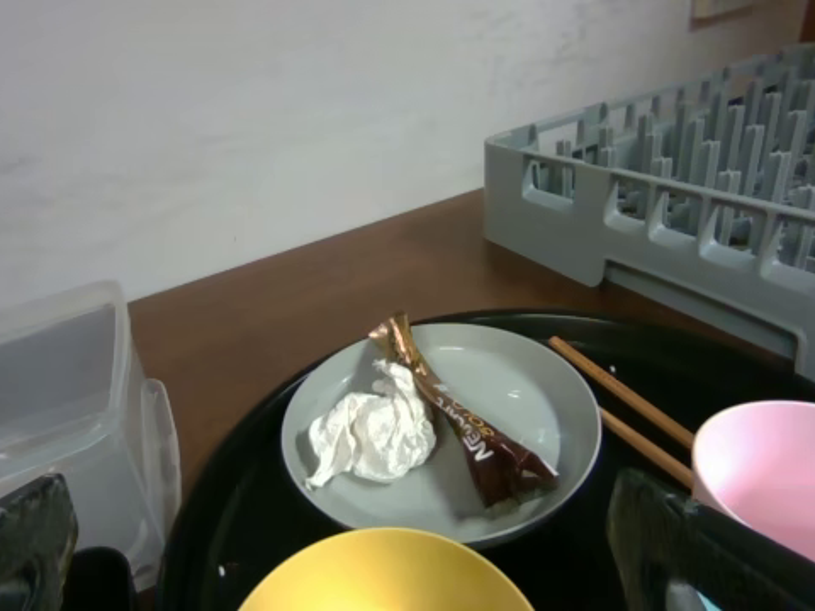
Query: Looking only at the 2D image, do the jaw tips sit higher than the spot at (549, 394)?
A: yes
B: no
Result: B
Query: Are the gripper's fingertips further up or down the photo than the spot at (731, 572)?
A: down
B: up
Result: B
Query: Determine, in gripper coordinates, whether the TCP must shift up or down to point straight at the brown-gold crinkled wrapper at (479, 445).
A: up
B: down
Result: B
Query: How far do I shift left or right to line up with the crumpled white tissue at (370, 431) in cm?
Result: 1.5 centimetres to the right
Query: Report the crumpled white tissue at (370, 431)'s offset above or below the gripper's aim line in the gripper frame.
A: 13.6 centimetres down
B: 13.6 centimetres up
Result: A
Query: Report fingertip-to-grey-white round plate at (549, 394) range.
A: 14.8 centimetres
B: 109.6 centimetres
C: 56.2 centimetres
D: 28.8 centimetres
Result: D
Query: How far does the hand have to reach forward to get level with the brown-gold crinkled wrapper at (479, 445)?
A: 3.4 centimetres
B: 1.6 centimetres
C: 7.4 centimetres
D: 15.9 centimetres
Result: D
